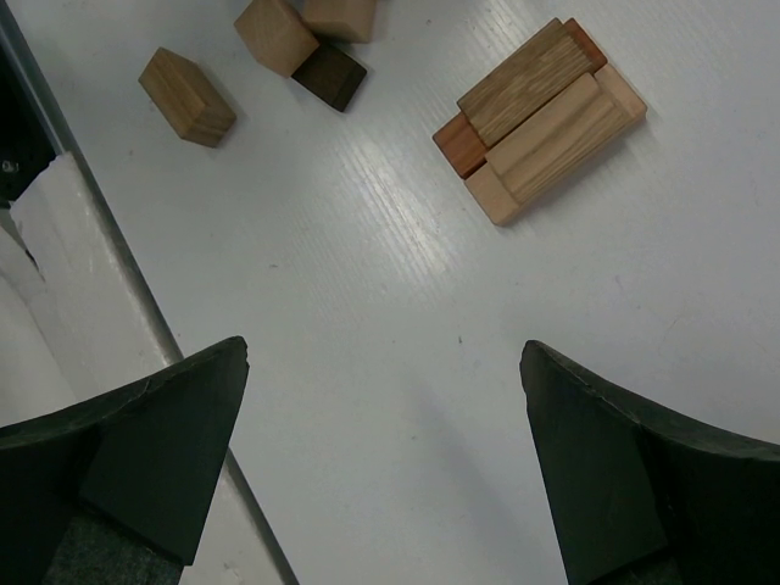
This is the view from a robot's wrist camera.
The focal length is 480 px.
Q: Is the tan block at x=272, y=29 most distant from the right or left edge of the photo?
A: right
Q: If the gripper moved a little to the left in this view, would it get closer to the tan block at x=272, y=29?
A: yes
